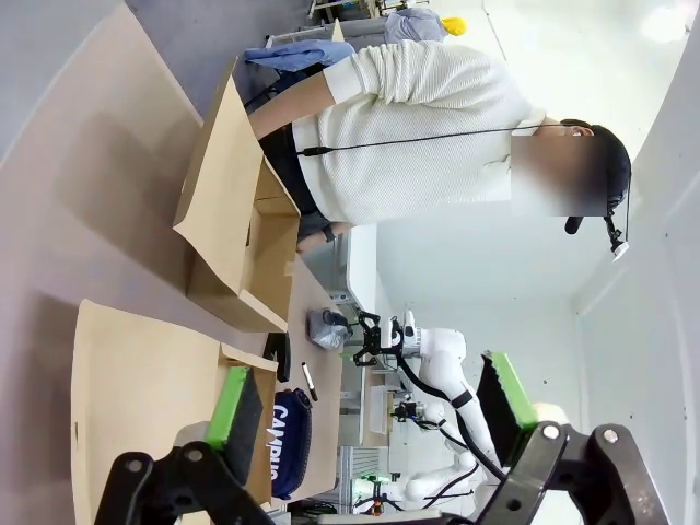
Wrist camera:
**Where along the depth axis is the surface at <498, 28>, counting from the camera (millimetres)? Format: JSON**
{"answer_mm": 2776}

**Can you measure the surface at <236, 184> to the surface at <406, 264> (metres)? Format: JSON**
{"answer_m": 3.122}

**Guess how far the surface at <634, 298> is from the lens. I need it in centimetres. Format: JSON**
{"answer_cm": 250.7}

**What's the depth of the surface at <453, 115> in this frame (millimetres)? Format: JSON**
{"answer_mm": 808}

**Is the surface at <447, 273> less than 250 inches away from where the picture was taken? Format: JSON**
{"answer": true}

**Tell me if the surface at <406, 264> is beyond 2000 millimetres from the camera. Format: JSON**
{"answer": true}

